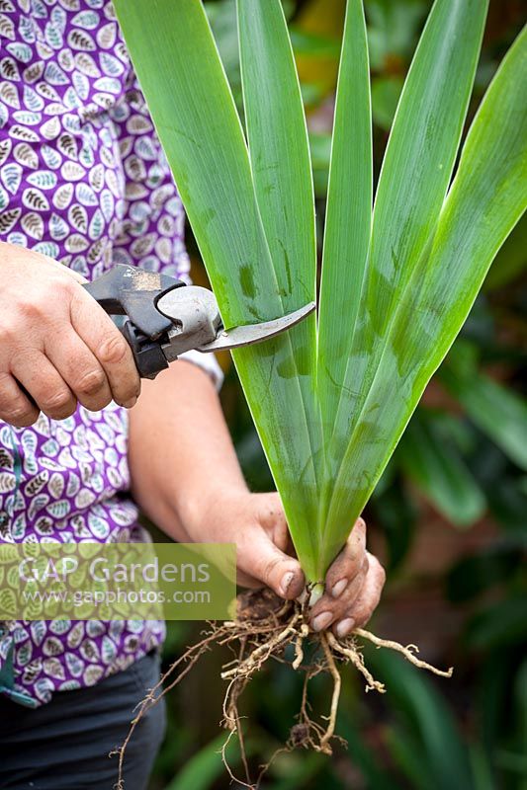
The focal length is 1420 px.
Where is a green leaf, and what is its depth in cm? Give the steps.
Location: (443, 276)
Edges: (340, 521), (526, 32)
Size in the image = √((526 − 340)² + (521 − 32)²) = 523 px
True size ≈ 31.3 cm
Distance from the camera = focal length × true size ÷ size in the image = 1420 × 31.3 ÷ 523 = 85.0 cm
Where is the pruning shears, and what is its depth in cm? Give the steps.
Location: (175, 317)
Edges: (86, 289), (294, 325)
Size in the image = √((294 − 86)² + (325 − 289)²) = 211 px
True size ≈ 12.2 cm
Distance from the camera = focal length × true size ÷ size in the image = 1420 × 12.2 ÷ 211 = 82.1 cm
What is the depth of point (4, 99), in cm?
91.0
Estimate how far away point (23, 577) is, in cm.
93.8
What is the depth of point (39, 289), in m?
0.80
